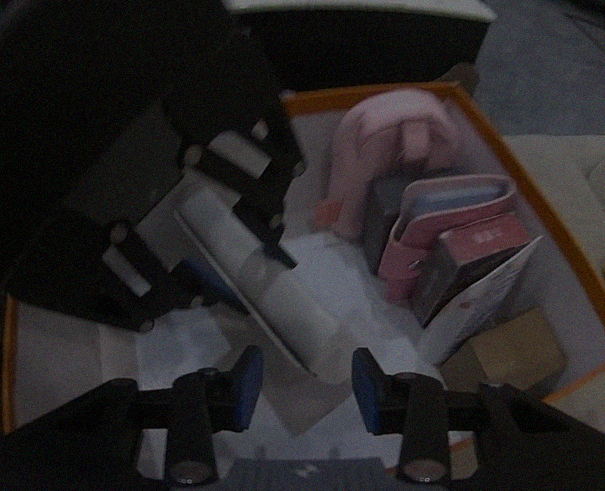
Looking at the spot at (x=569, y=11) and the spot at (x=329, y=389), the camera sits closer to the spot at (x=329, y=389).
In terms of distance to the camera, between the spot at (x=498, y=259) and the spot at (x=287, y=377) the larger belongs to the spot at (x=287, y=377).
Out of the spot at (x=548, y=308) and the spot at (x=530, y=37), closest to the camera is the spot at (x=548, y=308).
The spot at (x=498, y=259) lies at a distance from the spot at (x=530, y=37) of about 2055 millimeters.
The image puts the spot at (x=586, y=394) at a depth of 237 millimeters.
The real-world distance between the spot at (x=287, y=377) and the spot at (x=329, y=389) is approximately 27 millimeters.
